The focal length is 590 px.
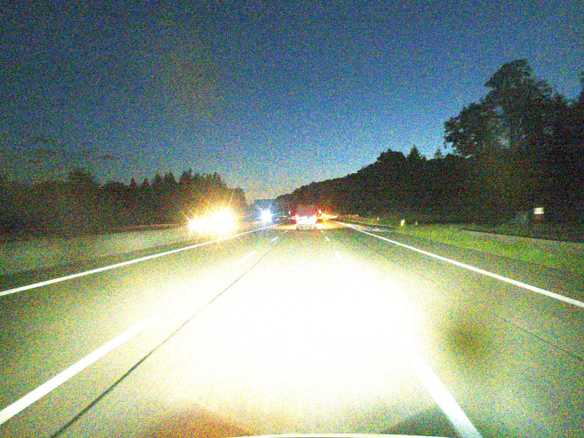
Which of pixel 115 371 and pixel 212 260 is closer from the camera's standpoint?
pixel 115 371

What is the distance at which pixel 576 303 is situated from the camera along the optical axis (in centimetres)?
1074

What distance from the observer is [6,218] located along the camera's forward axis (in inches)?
2979

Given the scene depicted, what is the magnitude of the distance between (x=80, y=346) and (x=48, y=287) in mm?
6538

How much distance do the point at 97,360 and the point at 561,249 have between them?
17043 millimetres

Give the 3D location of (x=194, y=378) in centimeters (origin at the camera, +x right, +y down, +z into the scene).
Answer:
(-93, 147, 572)

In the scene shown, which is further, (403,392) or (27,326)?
(27,326)

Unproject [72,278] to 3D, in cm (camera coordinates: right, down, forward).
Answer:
(-552, 142, 1503)

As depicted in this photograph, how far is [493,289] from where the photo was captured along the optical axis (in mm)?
12925

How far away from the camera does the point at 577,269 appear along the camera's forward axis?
1705 cm

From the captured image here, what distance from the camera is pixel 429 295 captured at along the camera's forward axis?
39.7ft

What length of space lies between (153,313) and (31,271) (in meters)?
9.21

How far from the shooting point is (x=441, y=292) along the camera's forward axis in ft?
40.7

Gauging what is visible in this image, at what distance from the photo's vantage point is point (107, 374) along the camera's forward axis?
5.95 m

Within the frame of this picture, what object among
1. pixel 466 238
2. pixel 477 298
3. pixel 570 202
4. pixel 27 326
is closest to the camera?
pixel 27 326

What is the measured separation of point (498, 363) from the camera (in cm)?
632

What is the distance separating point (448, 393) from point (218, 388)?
6.94ft

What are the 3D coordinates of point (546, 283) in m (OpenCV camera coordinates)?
(6.23, 1.49, 14.19)

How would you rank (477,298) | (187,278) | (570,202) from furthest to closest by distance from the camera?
(570,202), (187,278), (477,298)

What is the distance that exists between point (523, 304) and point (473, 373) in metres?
5.33

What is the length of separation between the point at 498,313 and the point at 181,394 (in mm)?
6173

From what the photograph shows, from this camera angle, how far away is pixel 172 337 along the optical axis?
7740 mm

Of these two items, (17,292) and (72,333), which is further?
(17,292)
